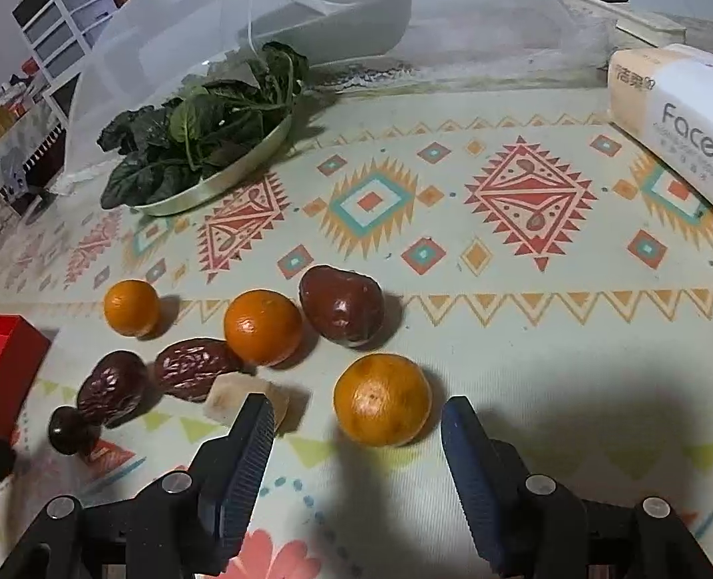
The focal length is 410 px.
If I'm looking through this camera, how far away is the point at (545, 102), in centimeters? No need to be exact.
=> 26 cm
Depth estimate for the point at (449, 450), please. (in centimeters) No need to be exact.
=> 11 cm
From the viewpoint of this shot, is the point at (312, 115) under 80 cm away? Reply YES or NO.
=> YES
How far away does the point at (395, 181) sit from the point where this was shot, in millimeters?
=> 242 mm
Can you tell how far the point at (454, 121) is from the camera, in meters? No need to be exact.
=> 0.27 m
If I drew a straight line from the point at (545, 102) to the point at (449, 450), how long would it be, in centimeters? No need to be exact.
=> 26 cm
